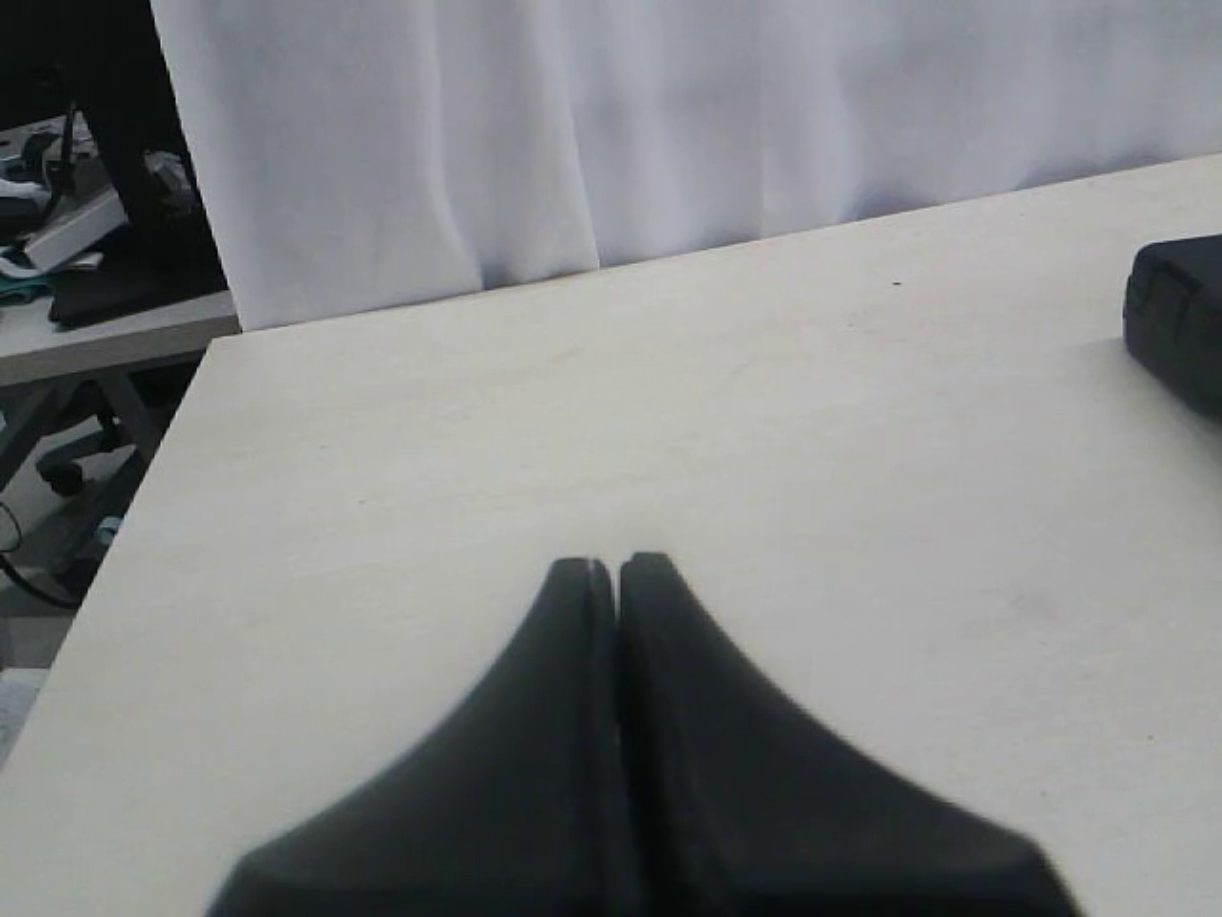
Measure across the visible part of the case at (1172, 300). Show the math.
True size ≈ 7.3 cm
Endpoints: (1172, 241), (1172, 392)
Size in the image = 392 − 241 = 151 px
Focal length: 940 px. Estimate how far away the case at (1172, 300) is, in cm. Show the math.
Depth = focal length × true size / size in the image = 940 × 7.3 / 151 = 45.4 cm
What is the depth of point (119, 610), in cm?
43.6
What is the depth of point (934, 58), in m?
0.646
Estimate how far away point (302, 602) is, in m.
0.424
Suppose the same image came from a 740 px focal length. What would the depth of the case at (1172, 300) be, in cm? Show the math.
Depth = focal length × true size / size in the image = 740 × 7.3 / 151 = 35.8 cm
